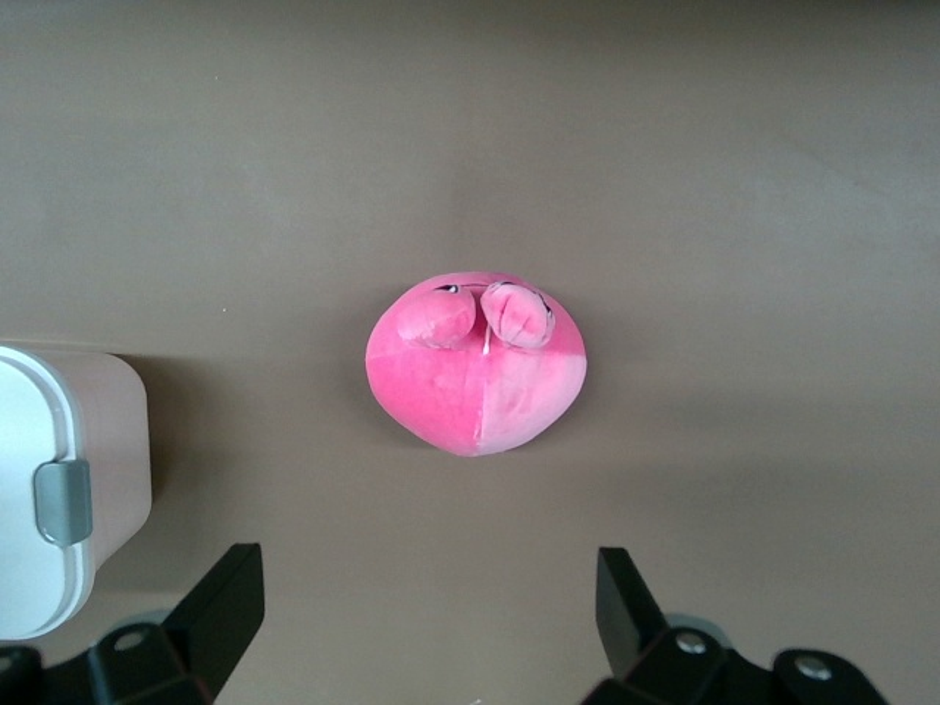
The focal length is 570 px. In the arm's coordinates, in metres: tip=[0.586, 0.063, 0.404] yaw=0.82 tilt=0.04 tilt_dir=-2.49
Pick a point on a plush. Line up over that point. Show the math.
Plush: at (475, 359)
Going straight down, the gripper lands at: (470, 395)
Offset right in the image: about 0.004 m
Offset up in the image: about 0.028 m
Image right, in the arm's axes = (cos(yaw), sin(yaw)) = (cos(0.82), sin(0.82)) = (0.682, 0.731)
Image up, in the arm's axes = (-sin(yaw), cos(yaw)) = (-0.731, 0.682)
Move = offset right * image right + offset up * image up = 0.004 * (0.682, 0.731) + 0.028 * (-0.731, 0.682) = (-0.018, 0.022) m
Target = tip + move = (0.586, 0.063) + (-0.018, 0.022) = (0.568, 0.085) m
Distance to move = sqrt((-0.018)^2 + 0.022^2) = 0.028 m
Lined up to begin with (within 0.02 m)? 0.028 >= 0.02, so no
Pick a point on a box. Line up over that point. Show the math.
Box: at (74, 407)
Going straight down, the gripper lands at: (470, 395)
Offset right in the image: about -0.307 m
Offset up in the image: about -0.008 m
Image right, in the arm's axes = (cos(yaw), sin(yaw)) = (cos(0.82), sin(0.82)) = (0.682, 0.731)
Image up, in the arm's axes = (-sin(yaw), cos(yaw)) = (-0.731, 0.682)
Move = offset right * image right + offset up * image up = -0.307 * (0.682, 0.731) + (-0.008) * (-0.731, 0.682) = (-0.204, -0.230) m
Target = tip + move = (0.586, 0.063) + (-0.204, -0.230) = (0.382, -0.167) m
Distance to move = sqrt((-0.204)^2 + (-0.230)^2) = 0.307 m
Lined up to begin with (within 0.02 m)? 0.307 >= 0.02, so no
